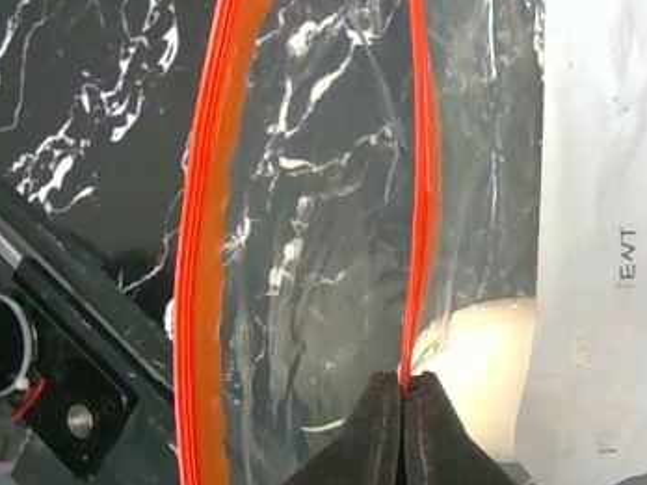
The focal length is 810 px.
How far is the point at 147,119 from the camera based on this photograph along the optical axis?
485mm

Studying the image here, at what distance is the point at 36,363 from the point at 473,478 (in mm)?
476

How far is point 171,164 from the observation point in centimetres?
47.6

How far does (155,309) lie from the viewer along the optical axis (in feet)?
1.584

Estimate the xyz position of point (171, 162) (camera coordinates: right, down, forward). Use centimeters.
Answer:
(-8.5, -4.5, 47.6)

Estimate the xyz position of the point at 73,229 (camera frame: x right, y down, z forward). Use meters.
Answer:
(-0.152, -0.007, 0.517)

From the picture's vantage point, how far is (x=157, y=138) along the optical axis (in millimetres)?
481

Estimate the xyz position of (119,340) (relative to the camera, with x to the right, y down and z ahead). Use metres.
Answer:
(-0.121, 0.060, 0.500)

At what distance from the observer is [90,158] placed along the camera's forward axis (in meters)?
0.509

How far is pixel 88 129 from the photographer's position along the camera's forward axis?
1.668 feet

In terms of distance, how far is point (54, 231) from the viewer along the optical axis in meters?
0.524

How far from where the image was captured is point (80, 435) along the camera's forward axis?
50.6 centimetres

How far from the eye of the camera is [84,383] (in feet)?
1.653
